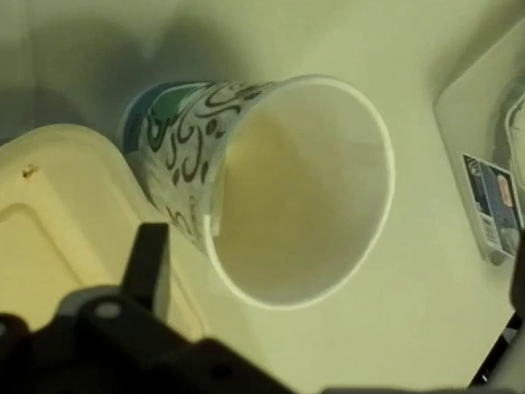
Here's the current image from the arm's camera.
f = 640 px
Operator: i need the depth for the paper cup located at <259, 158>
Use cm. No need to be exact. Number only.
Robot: 31
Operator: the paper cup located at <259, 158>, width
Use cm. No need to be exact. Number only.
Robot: 10
